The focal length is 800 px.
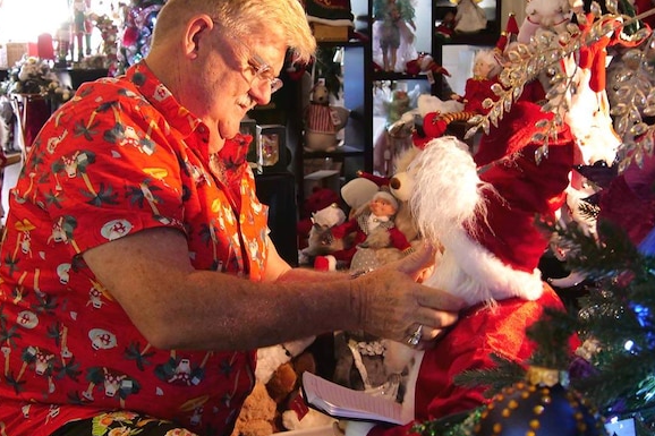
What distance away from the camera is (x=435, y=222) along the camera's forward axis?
1.45 metres

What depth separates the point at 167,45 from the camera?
55.7 inches

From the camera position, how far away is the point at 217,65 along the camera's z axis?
1390 millimetres

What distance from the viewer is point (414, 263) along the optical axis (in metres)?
1.46

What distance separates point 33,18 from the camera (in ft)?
33.1

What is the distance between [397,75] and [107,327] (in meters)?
2.88

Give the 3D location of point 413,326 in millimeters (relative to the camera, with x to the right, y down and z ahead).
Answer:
(130, 166, 1230)

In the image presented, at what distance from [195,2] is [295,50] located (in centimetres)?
23

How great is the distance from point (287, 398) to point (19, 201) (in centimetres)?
130

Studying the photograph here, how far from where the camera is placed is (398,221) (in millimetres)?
2709

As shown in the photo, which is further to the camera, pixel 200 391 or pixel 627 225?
pixel 200 391

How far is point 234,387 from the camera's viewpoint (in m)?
1.46

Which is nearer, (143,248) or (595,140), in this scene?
(143,248)

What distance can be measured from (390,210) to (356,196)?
1.00 feet

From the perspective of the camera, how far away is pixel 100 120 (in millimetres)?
1262

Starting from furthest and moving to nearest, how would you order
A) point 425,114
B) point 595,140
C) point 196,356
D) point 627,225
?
point 425,114
point 595,140
point 196,356
point 627,225

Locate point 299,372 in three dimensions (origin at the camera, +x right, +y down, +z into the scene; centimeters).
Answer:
(-9, 48, 252)

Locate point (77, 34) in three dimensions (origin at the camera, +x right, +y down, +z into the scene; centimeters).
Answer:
(-262, -192, 831)

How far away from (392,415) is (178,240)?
1.72 feet

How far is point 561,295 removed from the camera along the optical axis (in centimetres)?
250

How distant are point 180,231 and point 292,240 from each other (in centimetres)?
168

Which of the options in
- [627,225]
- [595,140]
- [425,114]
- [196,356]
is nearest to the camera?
[627,225]
